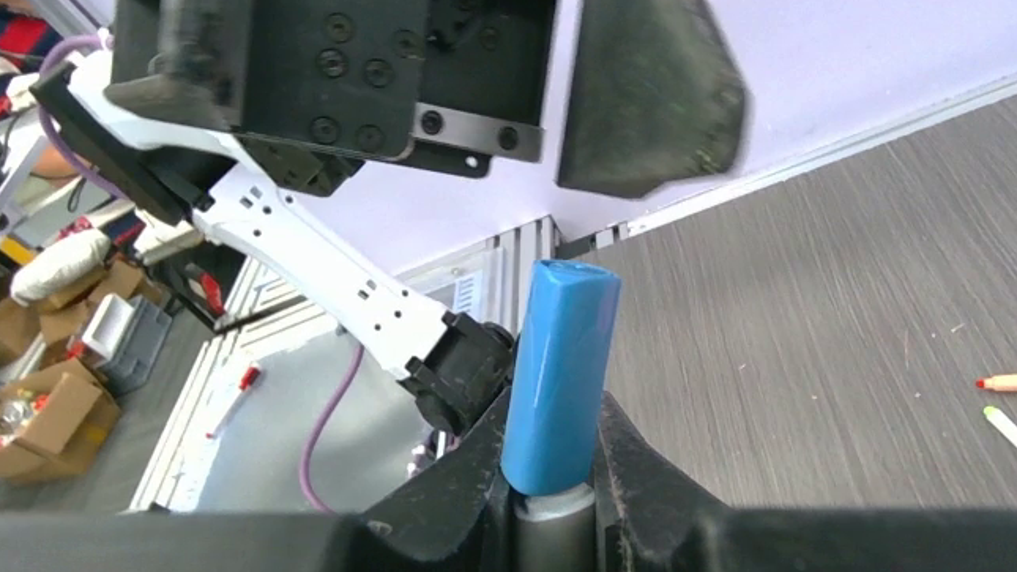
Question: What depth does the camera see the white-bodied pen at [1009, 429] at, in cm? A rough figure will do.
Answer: 45cm

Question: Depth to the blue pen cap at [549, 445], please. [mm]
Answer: 91mm

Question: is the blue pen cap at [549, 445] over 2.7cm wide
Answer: No

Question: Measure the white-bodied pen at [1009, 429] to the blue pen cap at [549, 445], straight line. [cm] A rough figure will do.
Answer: 47cm

